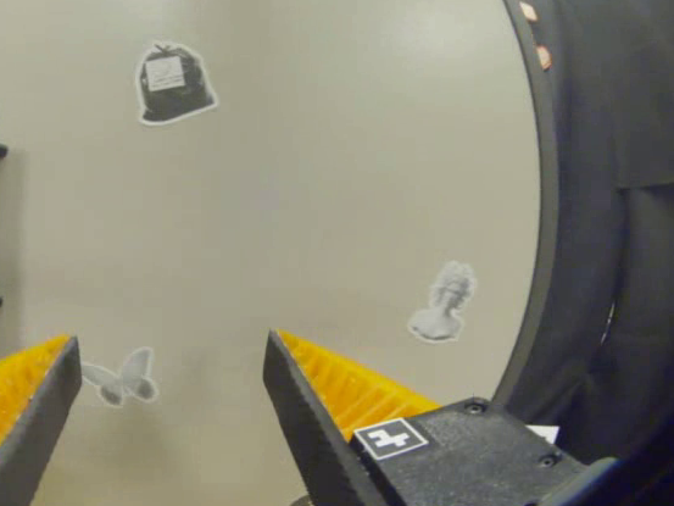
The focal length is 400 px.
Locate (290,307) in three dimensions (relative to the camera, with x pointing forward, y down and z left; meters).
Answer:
(0.206, 0.033, 0.023)

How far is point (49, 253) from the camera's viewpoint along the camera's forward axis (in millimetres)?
170

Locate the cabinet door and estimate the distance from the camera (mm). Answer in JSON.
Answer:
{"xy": [260, 144], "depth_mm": 188}

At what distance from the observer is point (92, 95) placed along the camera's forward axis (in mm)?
162

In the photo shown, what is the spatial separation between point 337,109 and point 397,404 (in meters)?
0.158

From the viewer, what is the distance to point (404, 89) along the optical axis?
0.660ft

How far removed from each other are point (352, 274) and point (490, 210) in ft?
0.306

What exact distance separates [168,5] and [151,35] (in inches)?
0.98

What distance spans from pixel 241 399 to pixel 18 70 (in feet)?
0.850

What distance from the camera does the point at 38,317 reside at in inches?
6.85

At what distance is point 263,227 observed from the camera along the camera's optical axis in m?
0.196

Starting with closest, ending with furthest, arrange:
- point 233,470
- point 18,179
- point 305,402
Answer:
1. point 305,402
2. point 18,179
3. point 233,470

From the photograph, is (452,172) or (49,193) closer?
(49,193)

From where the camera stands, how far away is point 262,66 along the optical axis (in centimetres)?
18.2

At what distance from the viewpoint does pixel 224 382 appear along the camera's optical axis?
0.677 feet

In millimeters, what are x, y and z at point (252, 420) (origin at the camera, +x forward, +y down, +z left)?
(215, 114, 39)

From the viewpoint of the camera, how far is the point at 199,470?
0.217 metres

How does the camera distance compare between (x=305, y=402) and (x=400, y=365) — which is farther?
(x=400, y=365)
